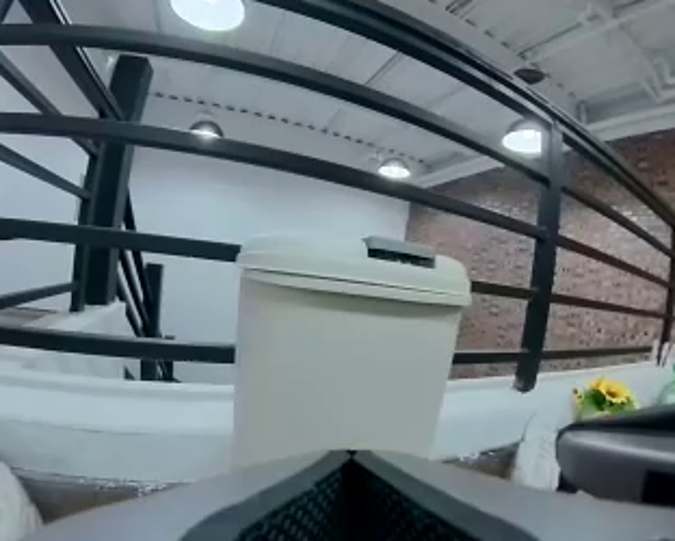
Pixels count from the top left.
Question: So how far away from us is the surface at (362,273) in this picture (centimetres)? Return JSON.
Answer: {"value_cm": 23.6}

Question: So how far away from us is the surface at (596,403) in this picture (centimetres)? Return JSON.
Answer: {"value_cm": 79.4}

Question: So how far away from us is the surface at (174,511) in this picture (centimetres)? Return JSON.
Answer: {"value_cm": 6.0}

